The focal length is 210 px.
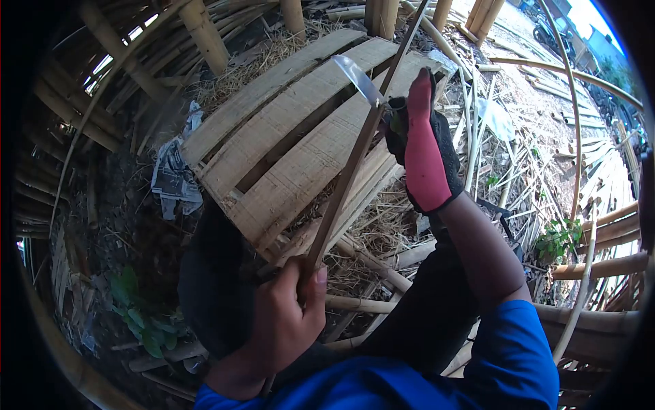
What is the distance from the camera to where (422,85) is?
6.22 inches

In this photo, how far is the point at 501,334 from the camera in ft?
0.552

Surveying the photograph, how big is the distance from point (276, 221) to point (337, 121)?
202mm

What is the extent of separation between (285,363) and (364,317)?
21.08 inches

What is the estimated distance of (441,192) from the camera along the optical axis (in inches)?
7.65

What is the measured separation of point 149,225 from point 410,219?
1.155m

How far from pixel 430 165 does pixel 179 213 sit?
0.905m

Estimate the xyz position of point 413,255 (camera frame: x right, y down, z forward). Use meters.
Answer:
(0.266, 0.182, 0.662)

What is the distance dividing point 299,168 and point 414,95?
212 mm

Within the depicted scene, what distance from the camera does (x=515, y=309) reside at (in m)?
0.183

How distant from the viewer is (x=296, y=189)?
0.314 meters

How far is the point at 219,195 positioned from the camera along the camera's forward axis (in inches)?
12.66

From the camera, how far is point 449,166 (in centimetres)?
18.8

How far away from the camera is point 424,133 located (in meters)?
0.173

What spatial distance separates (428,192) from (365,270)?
0.469 m

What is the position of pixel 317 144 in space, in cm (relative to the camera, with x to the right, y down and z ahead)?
(-3.0, -9.5, 34.3)

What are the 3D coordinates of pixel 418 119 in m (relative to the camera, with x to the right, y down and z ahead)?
(0.075, -0.075, 0.170)

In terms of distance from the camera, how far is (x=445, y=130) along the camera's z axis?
188mm
